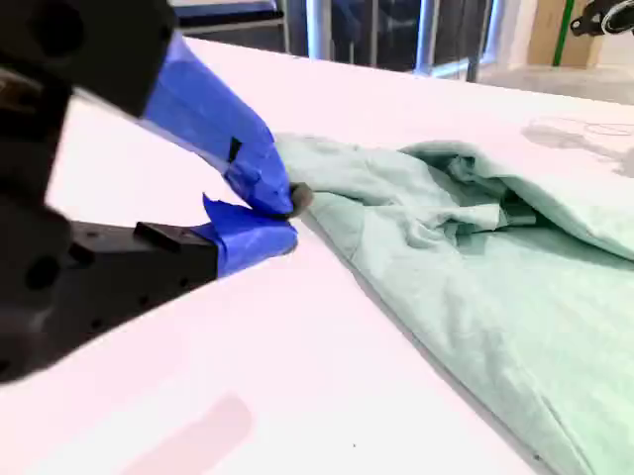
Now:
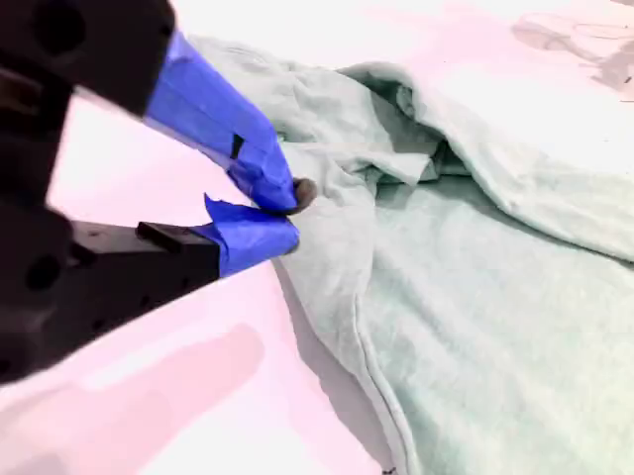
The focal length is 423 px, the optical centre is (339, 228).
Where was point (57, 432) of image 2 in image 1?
out of view
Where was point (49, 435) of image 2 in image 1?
out of view
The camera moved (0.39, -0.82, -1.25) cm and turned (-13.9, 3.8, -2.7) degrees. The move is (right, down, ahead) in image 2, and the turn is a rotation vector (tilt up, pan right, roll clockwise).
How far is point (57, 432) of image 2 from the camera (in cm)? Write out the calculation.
In image 1: out of view, so can't triangulate
Depth ≈ 13.2 cm
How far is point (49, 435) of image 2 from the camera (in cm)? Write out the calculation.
In image 1: out of view, so can't triangulate
Depth ≈ 13.1 cm
